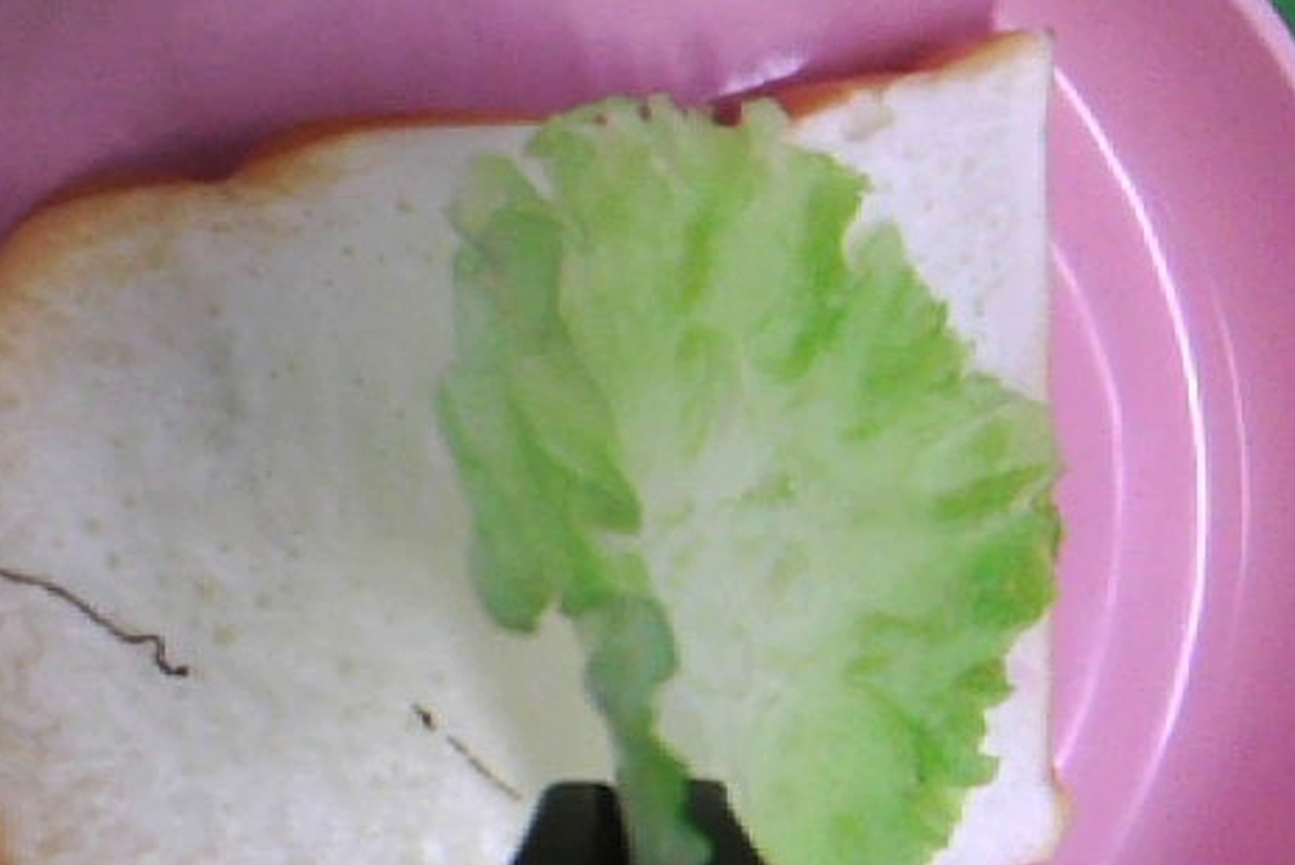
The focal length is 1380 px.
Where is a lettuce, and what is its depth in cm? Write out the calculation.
Pixel: (806, 566)
Edge pixels: (577, 111), (929, 855)
Apparent span = sqrt((929 - 577)^2 + (855 - 111)^2) = 823 px
True span ≈ 10.1 cm
Depth = focal length * true span / apparent span = 1380 * 10.1 / 823 = 16.9 cm
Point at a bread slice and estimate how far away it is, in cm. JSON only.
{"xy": [253, 748], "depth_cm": 14.7}
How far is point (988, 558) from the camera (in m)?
0.173
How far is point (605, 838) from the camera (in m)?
0.105
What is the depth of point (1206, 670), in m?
0.208
